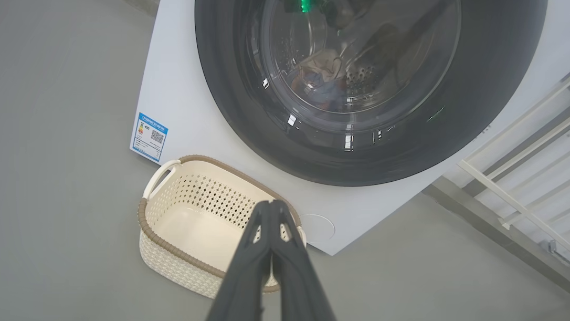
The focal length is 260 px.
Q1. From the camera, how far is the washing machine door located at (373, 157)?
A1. 0.452 m.

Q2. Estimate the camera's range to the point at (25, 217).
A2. 0.388 m from the camera.

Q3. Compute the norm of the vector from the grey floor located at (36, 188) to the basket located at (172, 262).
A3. 0.295 m

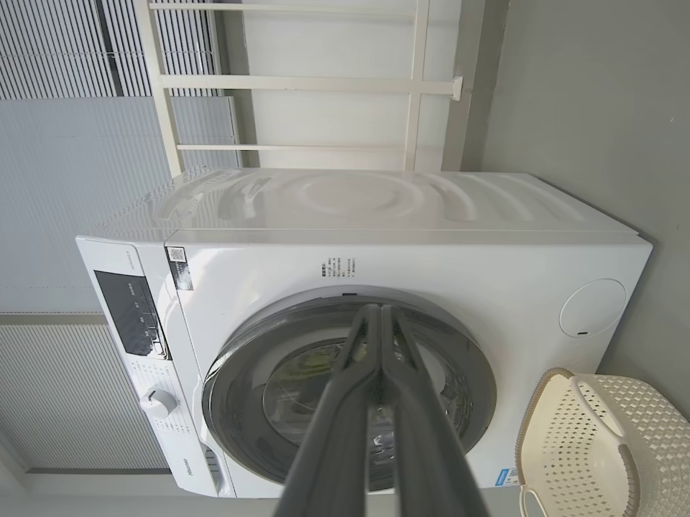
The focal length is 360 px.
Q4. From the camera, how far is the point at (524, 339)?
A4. 0.534 m.

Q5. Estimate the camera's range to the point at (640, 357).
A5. 0.511 m from the camera.

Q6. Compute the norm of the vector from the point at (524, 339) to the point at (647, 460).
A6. 0.211 m

